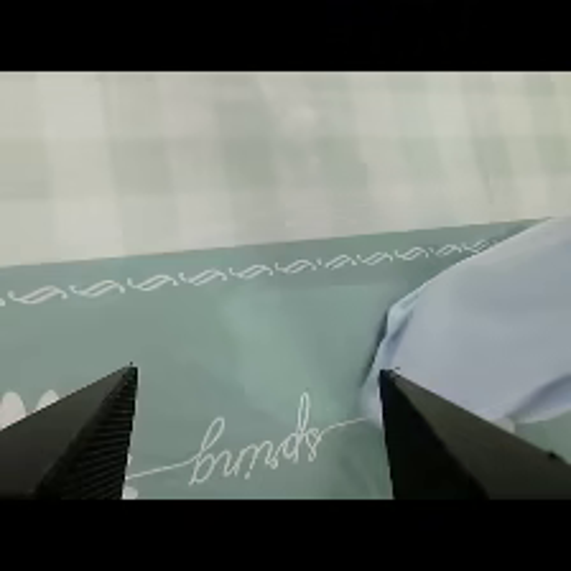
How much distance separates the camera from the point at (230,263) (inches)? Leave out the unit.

16.0

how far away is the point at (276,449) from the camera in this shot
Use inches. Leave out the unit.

15.7

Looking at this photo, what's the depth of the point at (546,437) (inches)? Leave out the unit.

19.4

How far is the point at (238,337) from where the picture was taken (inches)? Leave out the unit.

15.8

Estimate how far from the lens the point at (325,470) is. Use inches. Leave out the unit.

16.1

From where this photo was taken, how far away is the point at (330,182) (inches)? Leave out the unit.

17.7

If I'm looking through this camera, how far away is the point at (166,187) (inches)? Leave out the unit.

15.6

